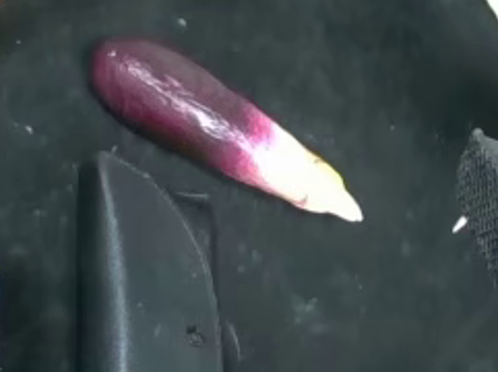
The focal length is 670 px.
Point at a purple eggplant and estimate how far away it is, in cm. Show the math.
Location: (160, 91)
Edge pixels: (93, 60), (344, 185)
Apparent size = √((344 - 93)² + (185 - 60)²) = 280 px
Physical size ≈ 15.3 cm
Depth = focal length × physical size / apparent size = 670 × 15.3 / 280 = 36.6 cm
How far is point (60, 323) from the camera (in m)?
0.31
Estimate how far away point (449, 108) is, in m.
0.44
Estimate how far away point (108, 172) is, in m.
0.31
